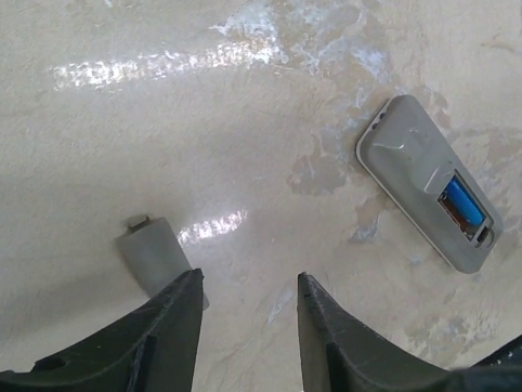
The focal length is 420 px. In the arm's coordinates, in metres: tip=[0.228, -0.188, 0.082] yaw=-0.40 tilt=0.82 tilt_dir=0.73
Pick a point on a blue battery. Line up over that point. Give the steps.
Blue battery: at (456, 195)
Spot straight below the gripper: (194, 243)
Gap right in the picture ≈ 0.163 m
Gap up in the picture ≈ 0.021 m
Picture right, in the arm's axes = (cos(yaw), sin(yaw)) = (cos(-0.40), sin(-0.40)) = (0.921, -0.389)
Picture up, in the arm's axes = (-sin(yaw), cos(yaw)) = (0.389, 0.921)
Move = gap right × picture right + gap up × picture up = 0.163 × (0.921, -0.389) + 0.021 × (0.389, 0.921) = (0.158, -0.044) m
Goal = tip + move = (0.228, -0.188) + (0.158, -0.044) = (0.386, -0.232) m
Length of the move = √(0.158² + (-0.044)²) = 0.164 m
Lined up before moving (within 0.02 m)? 0.164 ≥ 0.02, so no
